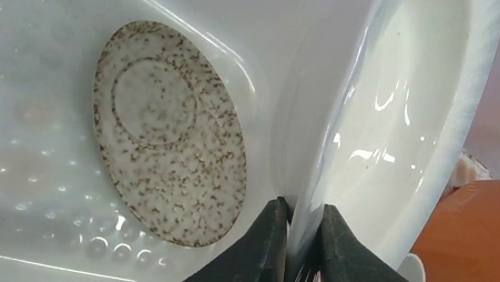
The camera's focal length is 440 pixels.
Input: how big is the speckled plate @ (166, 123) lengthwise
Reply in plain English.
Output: The estimated length of the speckled plate @ (166, 123) is 6.8 in.
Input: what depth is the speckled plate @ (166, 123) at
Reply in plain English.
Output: From the lens, the speckled plate @ (166, 123) is about 12.6 in away.
